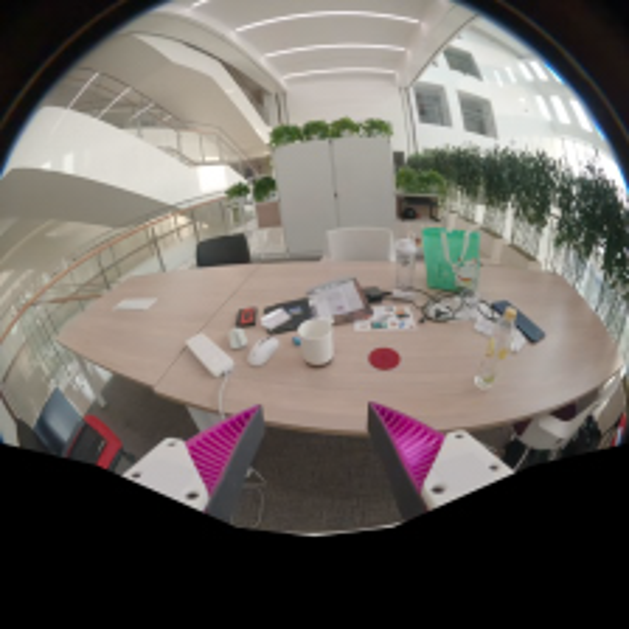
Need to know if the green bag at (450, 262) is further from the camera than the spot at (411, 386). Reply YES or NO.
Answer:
YES.
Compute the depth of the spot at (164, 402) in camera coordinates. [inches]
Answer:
60 inches.
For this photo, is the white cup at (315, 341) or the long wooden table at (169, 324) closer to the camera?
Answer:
The white cup.
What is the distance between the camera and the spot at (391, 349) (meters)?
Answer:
0.69 meters.
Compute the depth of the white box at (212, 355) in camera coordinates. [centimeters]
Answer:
70 centimeters.
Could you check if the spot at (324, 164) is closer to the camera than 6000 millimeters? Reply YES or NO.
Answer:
YES.
